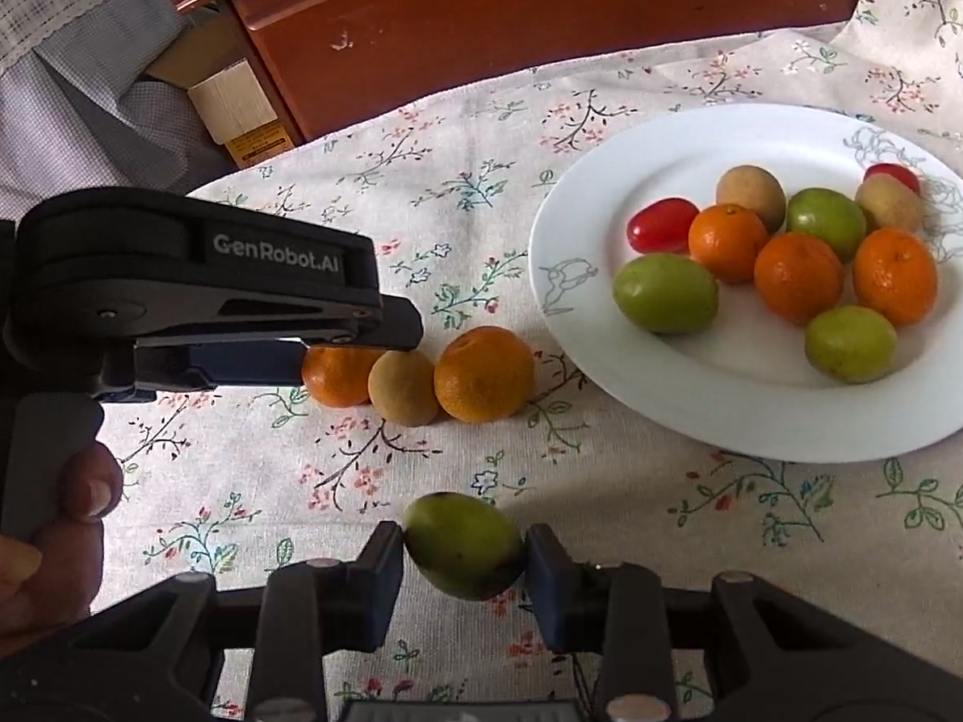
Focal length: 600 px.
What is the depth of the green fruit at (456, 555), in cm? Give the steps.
Actual size ≈ 2.3 cm
Opposite edges: (440, 591), (482, 500)
Apparent size = √((482 - 440)² + (591 - 500)²) = 100 px
Distance from the camera = focal length × actual size / apparent size = 600 × 2.3 / 100 = 13.8 cm
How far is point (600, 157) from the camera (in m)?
0.26
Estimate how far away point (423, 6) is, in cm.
32.1
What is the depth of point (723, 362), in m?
0.19
